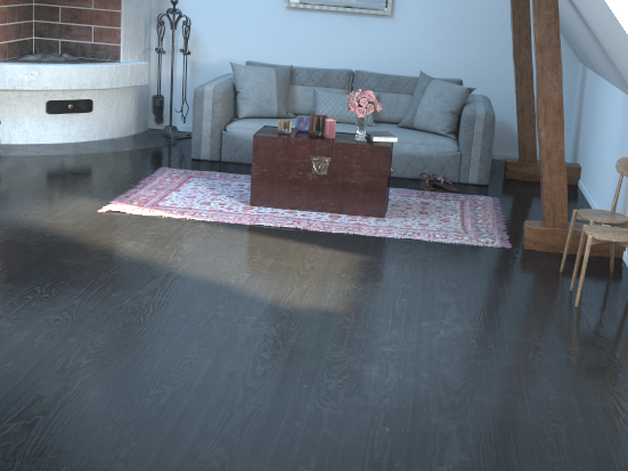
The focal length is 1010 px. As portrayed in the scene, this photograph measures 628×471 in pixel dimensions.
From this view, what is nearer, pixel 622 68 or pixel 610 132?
pixel 622 68

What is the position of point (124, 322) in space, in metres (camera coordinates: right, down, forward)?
(-0.85, 0.39, 4.63)

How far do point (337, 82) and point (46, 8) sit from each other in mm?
2607

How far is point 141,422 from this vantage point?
3.67 m

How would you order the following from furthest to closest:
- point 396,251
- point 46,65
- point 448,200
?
point 46,65, point 448,200, point 396,251

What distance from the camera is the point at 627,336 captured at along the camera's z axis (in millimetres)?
4803

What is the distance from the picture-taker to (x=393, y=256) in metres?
5.92

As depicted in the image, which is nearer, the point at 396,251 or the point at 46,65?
the point at 396,251

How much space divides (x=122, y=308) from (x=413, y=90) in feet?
14.4

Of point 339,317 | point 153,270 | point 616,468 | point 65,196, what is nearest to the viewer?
point 616,468

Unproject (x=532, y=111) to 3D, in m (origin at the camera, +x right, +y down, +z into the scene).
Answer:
(1.80, -1.02, 8.20)

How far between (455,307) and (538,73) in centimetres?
171

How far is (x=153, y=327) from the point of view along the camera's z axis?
15.0 ft

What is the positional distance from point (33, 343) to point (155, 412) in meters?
0.84

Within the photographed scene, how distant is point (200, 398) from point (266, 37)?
5.87 m

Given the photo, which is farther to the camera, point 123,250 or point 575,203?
point 575,203

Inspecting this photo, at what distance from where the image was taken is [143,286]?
16.8 ft

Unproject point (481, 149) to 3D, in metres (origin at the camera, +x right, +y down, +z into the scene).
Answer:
(1.33, -0.68, 7.95)

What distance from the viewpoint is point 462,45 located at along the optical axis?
902 cm

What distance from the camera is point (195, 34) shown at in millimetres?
9314

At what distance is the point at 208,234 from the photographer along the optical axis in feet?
20.1

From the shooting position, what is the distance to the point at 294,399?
12.9 ft

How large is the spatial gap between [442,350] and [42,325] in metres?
1.76
